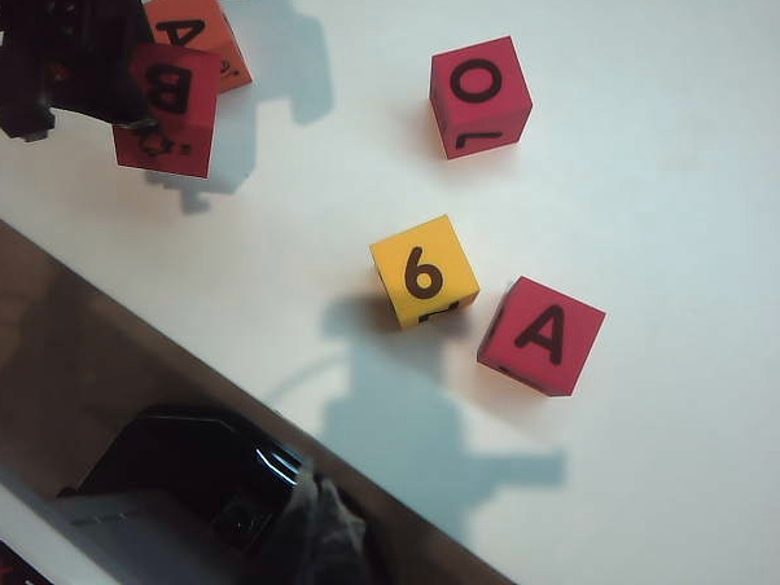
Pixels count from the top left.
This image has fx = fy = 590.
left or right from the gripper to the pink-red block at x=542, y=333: Right
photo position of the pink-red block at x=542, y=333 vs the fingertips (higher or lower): Higher
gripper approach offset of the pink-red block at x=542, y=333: 202 mm
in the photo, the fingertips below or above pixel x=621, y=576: Above
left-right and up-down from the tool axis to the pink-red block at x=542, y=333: Right by 99 mm, down by 119 mm
